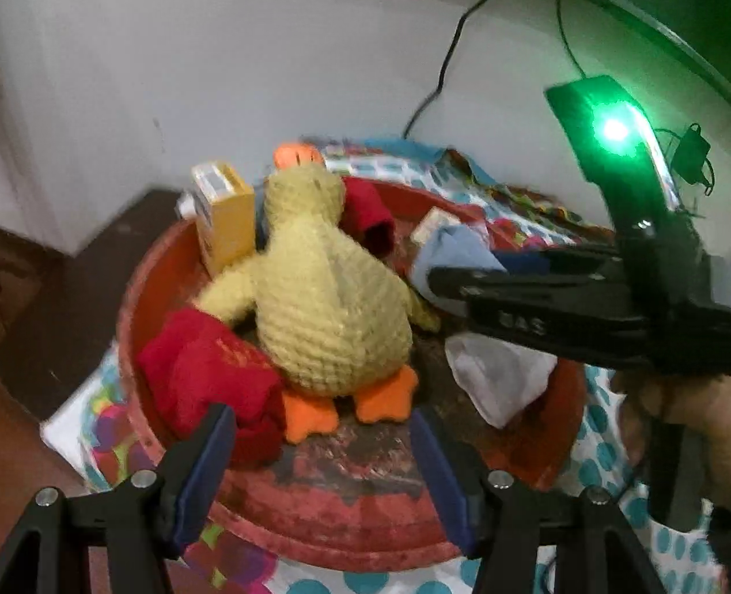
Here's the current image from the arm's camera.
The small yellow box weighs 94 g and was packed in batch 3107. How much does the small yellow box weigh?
The small yellow box weighs 94 g.
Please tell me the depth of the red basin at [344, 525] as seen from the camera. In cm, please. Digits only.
16.4
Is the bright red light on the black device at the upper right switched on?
The light is on, but it is green, not red.
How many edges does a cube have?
A cube has 12 edges.
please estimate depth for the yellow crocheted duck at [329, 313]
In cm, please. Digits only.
17.4
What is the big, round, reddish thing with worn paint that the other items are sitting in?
It is a shallow basin.
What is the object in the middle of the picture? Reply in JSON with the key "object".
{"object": "plush duck"}
